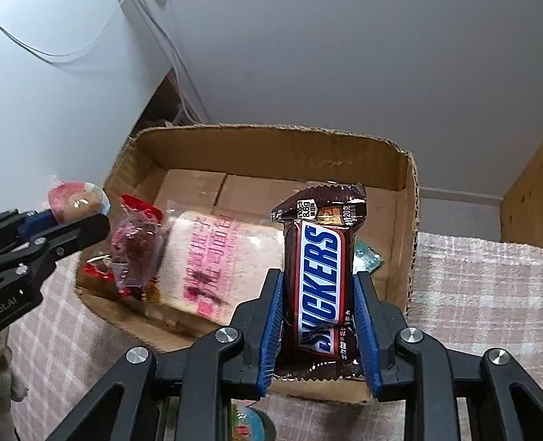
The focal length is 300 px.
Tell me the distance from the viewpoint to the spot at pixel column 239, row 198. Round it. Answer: roughly 11 inches
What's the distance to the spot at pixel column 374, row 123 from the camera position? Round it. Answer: roughly 27 inches
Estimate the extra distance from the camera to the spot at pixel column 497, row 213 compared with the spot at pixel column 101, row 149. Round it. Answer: roughly 11 inches
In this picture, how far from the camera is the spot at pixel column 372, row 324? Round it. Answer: roughly 3 inches
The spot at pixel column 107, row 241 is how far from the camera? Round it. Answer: roughly 10 inches
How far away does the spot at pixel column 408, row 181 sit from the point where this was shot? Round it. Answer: roughly 7 inches
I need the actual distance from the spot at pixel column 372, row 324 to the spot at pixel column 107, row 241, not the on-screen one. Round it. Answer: roughly 10 inches
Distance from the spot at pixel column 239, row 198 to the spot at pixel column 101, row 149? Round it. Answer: roughly 17 inches
